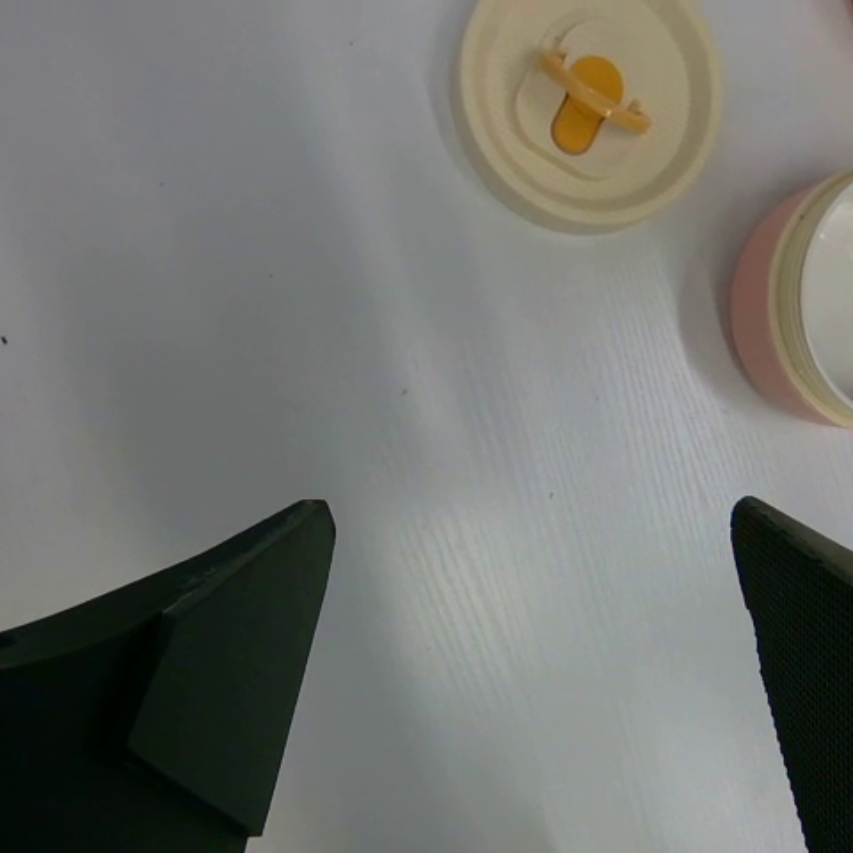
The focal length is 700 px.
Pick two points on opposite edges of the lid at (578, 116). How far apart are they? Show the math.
Actual size ≈ 11.3 cm
Edge pixels: (457, 116), (718, 116)
Size in pixels = 718 - 457 = 261 px
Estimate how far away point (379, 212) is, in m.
0.285
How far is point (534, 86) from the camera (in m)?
0.279
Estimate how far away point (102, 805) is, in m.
0.074
